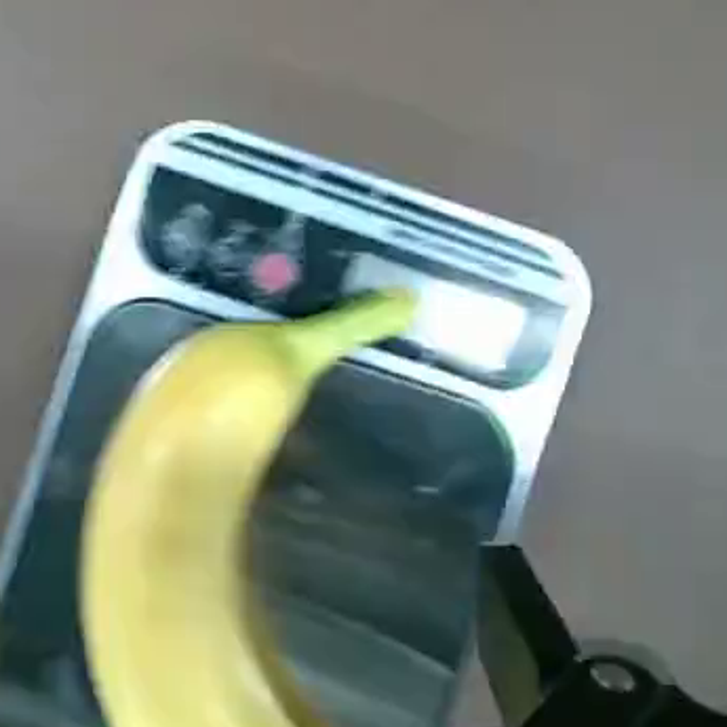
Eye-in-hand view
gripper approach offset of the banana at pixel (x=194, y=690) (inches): 1.6
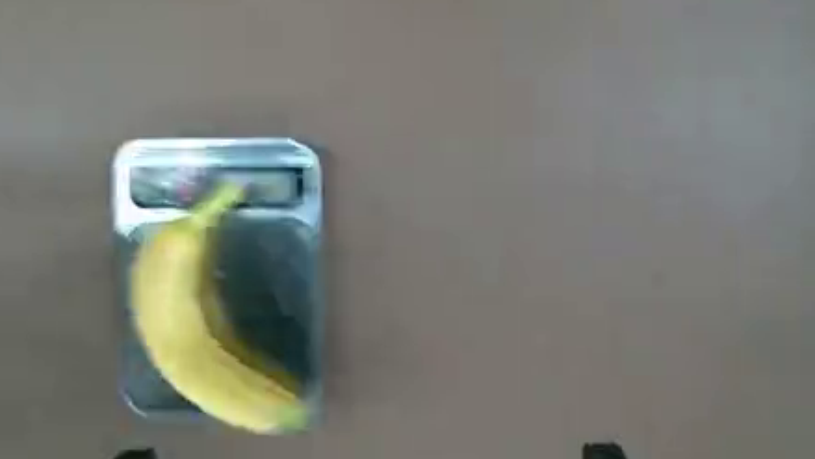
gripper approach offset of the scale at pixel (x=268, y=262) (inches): 14.1
